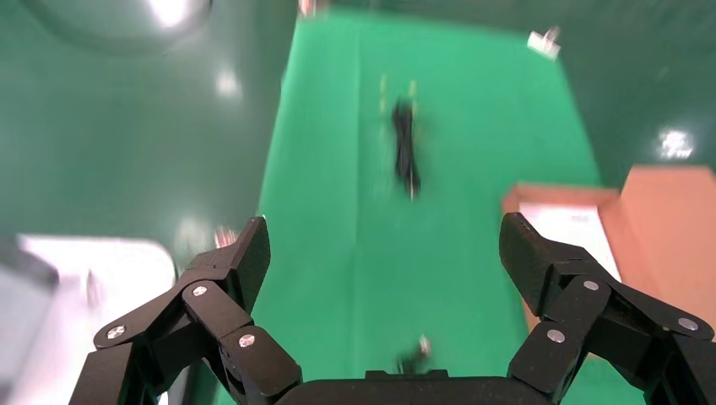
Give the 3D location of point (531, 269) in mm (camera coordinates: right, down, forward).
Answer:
(58, 22, 125)

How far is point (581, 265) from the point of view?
0.11 metres

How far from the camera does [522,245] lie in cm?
13.2

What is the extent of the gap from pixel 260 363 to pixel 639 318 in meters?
0.09

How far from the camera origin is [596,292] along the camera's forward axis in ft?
0.31

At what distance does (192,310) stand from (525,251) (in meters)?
0.11

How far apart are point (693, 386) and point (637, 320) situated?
0.75 inches

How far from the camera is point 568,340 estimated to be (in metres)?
0.08

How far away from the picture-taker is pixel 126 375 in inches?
2.95

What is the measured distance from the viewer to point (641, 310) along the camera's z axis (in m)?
0.09

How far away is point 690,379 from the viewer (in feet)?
0.25

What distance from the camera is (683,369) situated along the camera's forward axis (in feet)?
0.26

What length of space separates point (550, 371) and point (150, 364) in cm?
9.0

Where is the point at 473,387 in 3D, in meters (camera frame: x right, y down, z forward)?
(0.020, 0.033, 0.066)
